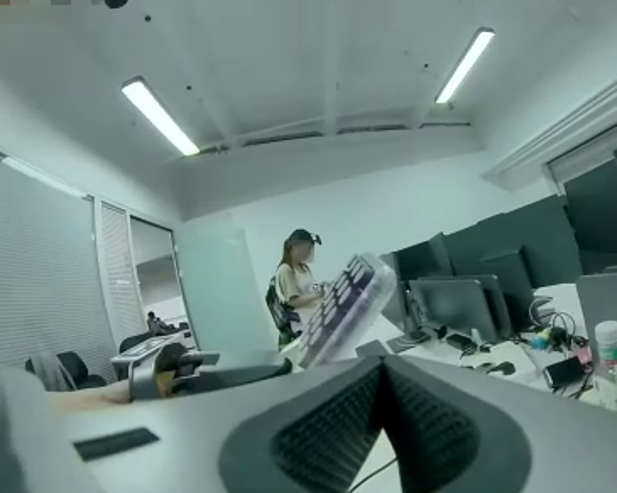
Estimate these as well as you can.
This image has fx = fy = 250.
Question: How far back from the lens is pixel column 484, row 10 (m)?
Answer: Depth: 1.62 metres.

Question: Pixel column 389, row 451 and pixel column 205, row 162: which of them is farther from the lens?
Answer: My answer is pixel column 205, row 162.

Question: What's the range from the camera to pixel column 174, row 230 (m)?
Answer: Maybe 3.52 metres.

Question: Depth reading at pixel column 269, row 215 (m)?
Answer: I'd say 3.67 metres.

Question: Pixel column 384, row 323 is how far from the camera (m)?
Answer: 1.60 metres, roughly.

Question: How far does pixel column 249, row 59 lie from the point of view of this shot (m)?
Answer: Somewhere near 2.52 metres.

